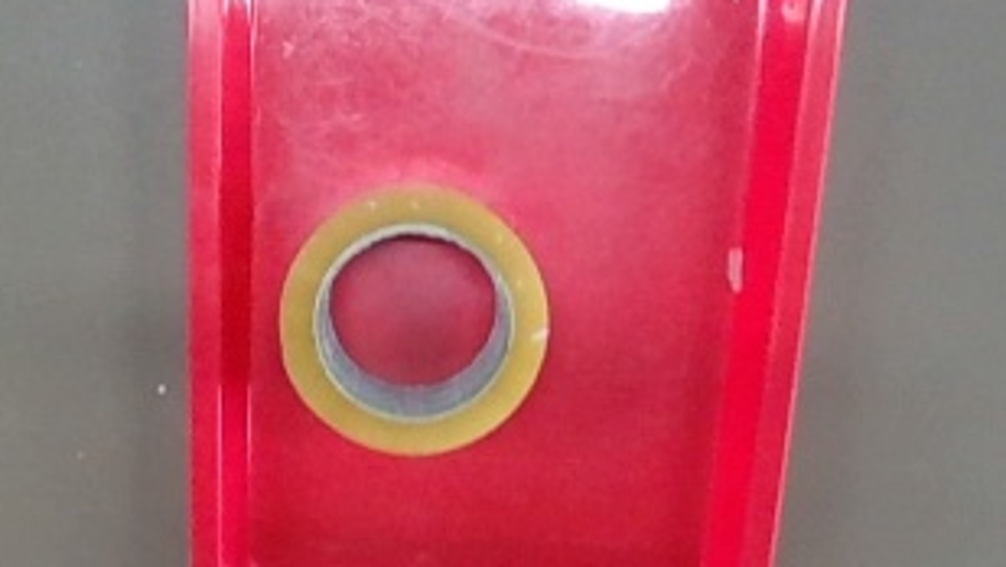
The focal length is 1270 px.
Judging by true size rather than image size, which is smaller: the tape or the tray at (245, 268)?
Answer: tape
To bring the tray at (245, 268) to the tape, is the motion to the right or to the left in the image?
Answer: right
